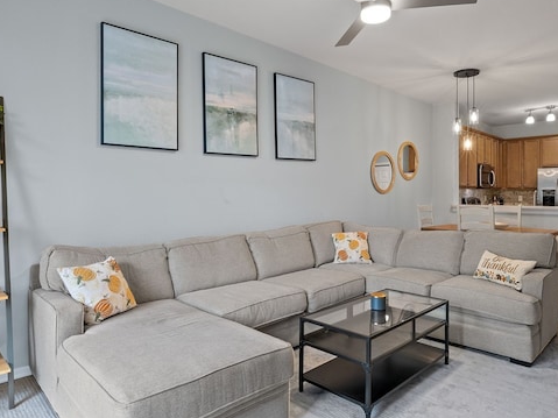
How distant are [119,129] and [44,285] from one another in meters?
1.18

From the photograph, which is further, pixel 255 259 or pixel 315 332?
pixel 255 259

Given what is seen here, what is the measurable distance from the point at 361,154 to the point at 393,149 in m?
0.78

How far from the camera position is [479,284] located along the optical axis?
3062 mm

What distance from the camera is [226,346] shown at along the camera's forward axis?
6.38ft

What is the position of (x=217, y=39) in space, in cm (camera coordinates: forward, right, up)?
(356, -55, 154)

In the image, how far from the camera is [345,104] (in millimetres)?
4887

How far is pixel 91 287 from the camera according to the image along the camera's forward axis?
7.85 feet

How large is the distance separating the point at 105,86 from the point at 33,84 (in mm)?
440

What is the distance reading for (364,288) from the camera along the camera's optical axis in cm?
355

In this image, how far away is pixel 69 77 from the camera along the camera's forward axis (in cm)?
278

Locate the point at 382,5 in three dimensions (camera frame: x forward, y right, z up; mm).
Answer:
(2339, 633, 1242)

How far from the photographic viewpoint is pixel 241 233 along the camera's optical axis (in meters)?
3.75

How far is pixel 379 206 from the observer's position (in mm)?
5465

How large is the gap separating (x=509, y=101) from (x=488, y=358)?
4.60m

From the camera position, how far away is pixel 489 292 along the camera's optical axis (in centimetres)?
288

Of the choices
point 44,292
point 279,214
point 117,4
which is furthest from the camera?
point 279,214

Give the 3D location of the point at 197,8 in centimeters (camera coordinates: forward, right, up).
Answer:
(326, -67, 165)

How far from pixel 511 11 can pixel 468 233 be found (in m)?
1.93

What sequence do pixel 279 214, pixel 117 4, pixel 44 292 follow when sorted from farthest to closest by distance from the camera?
1. pixel 279 214
2. pixel 117 4
3. pixel 44 292

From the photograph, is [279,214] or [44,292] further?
[279,214]

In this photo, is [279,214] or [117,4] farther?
[279,214]

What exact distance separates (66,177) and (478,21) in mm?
3490
